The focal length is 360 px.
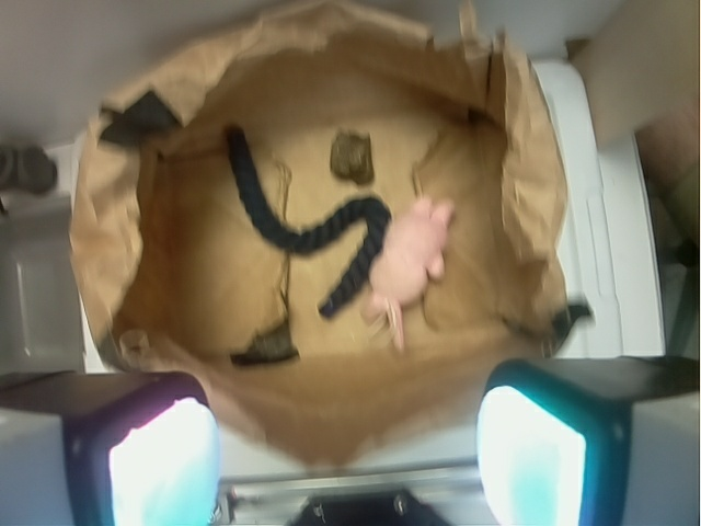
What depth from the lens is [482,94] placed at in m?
0.195

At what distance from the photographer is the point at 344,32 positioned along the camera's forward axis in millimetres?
190

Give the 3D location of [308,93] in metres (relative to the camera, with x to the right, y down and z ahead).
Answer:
(-0.018, -0.123, 0.251)

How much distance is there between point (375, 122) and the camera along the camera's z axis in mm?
267

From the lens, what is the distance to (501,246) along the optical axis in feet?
0.837

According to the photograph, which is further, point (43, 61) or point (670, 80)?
point (43, 61)

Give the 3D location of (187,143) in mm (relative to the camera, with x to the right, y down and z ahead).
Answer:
(-108, -93, 265)

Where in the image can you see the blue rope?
(294, 241)

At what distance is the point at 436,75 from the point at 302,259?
14.8cm

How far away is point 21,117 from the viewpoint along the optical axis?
0.253m

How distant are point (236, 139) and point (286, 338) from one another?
0.148 m

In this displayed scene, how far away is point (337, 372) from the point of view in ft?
0.819

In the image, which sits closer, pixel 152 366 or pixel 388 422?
pixel 152 366

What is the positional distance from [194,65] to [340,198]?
13.1 cm

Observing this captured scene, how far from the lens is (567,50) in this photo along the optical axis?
252mm

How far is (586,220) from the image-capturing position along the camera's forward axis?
25.9 centimetres

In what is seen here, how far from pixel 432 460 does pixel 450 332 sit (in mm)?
95

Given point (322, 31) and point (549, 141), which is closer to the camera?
point (549, 141)
